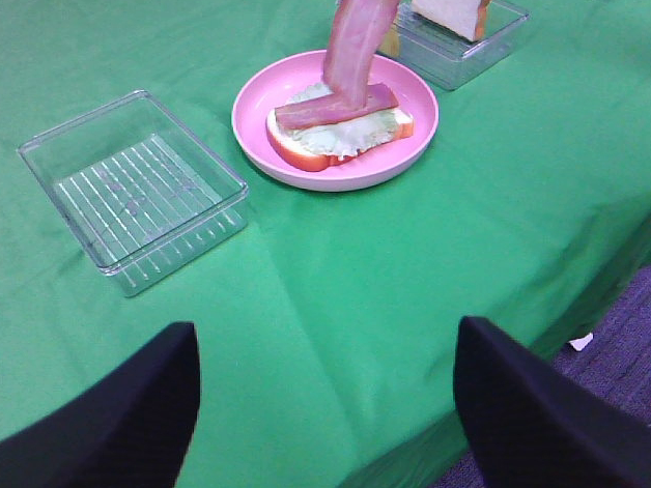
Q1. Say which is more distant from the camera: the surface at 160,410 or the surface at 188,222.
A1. The surface at 188,222.

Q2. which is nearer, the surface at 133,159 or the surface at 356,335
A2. The surface at 356,335.

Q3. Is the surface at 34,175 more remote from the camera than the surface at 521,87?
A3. Nope.

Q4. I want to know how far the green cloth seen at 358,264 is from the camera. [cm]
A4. 43.5 cm.

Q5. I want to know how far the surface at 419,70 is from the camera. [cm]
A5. 59.7 cm.

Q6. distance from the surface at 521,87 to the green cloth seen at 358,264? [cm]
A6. 31.2 cm.

